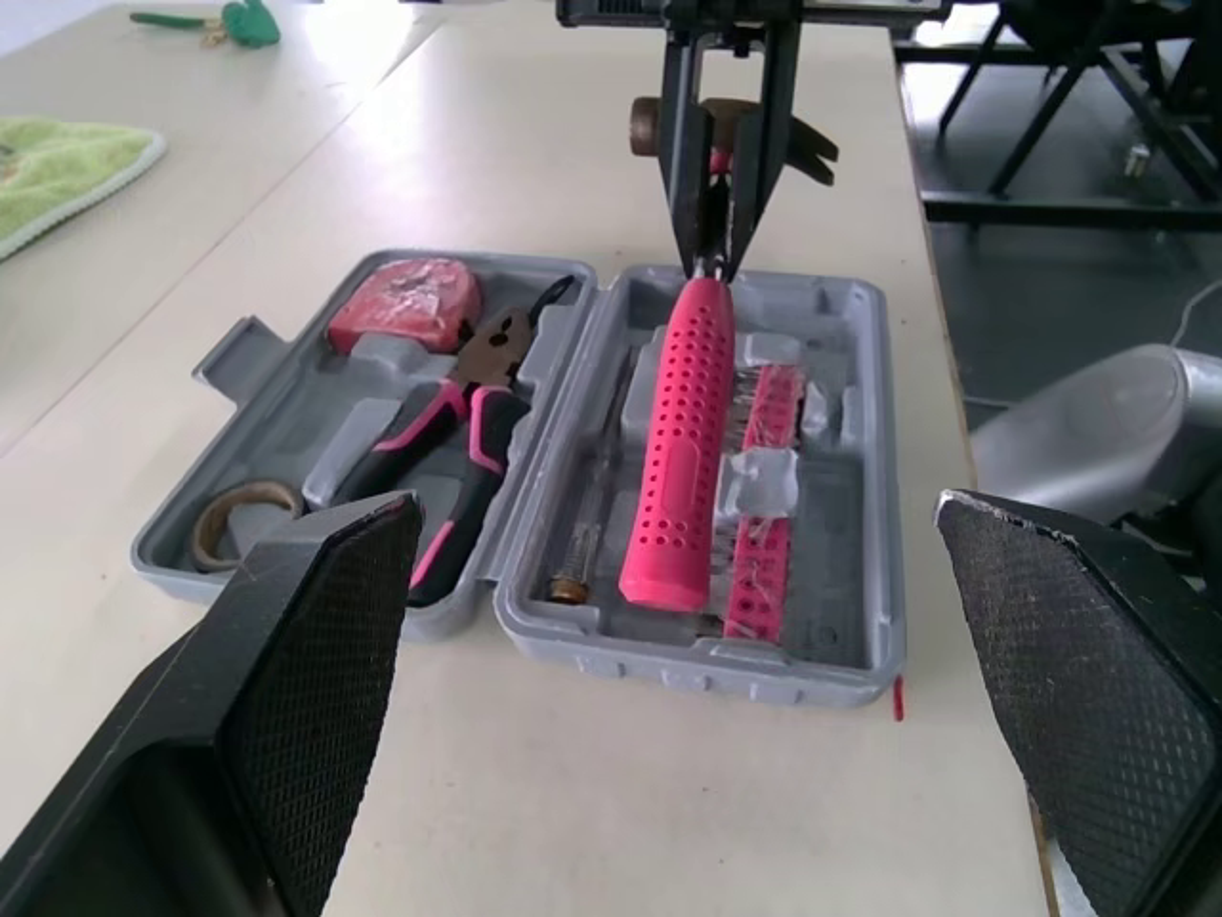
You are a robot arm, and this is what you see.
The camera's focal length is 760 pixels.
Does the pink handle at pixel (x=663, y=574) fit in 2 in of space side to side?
Yes.

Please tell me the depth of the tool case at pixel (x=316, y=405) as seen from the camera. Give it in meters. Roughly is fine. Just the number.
0.32

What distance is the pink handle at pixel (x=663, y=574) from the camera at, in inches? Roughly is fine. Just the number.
8

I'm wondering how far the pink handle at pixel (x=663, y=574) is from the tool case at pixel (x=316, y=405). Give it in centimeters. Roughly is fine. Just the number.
19

